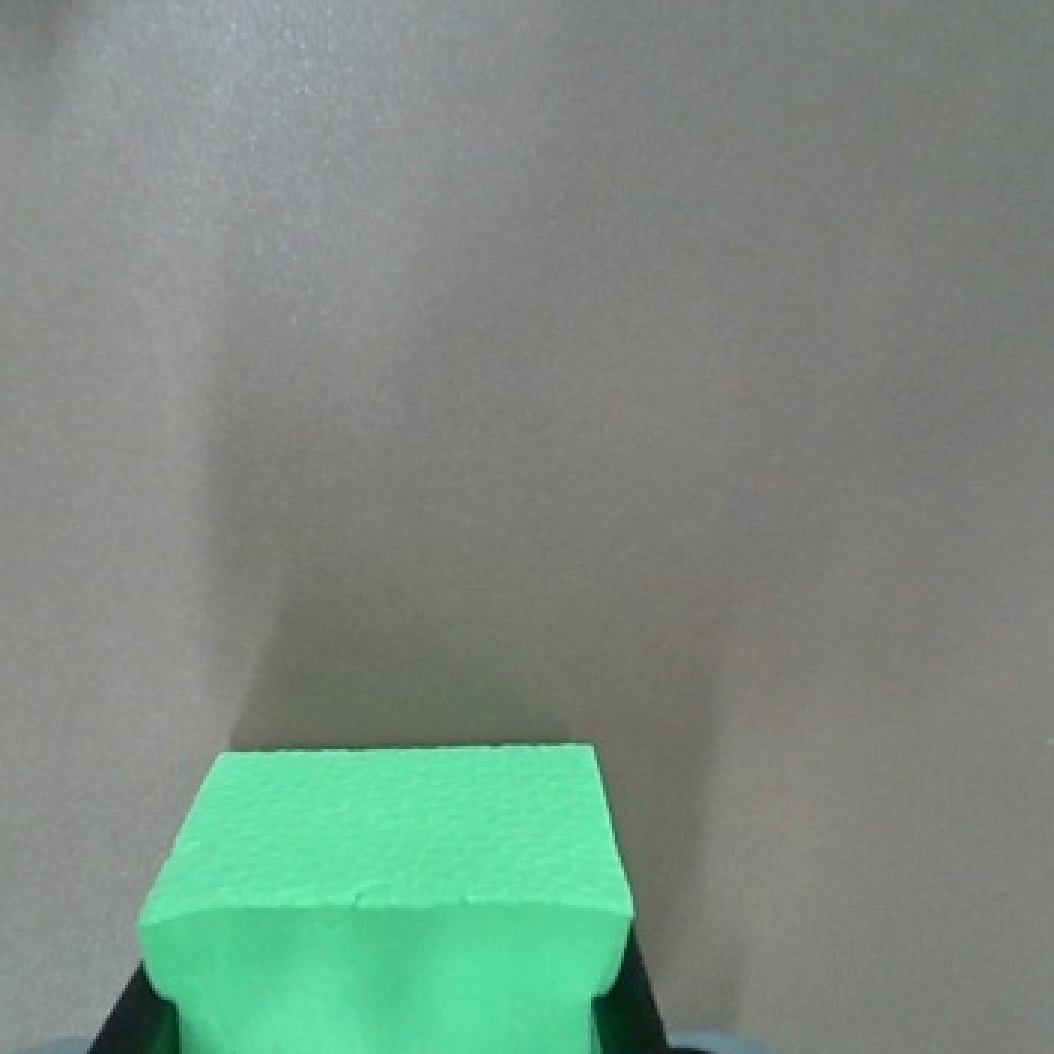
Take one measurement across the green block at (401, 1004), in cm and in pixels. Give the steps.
Real size ≈ 4.6 cm
Edges: (177, 1004), (589, 1004)
Size in pixels = 589 - 177 = 412 px
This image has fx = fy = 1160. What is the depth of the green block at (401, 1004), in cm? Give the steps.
Distance = focal length · real size / size in pixels = 1160 · 4.6 / 412 = 13.0 cm
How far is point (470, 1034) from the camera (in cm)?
12.7
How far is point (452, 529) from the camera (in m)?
0.187
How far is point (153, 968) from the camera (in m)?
0.129
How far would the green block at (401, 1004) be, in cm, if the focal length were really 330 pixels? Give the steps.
Distance = focal length · real size / size in pixels = 330 · 4.6 / 412 = 3.7 cm
